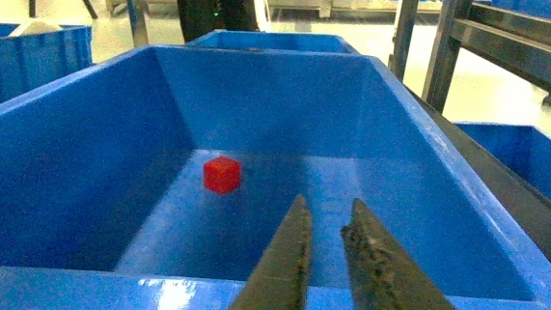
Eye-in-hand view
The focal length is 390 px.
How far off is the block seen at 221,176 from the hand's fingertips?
About 421 mm

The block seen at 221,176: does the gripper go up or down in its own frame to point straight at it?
Down

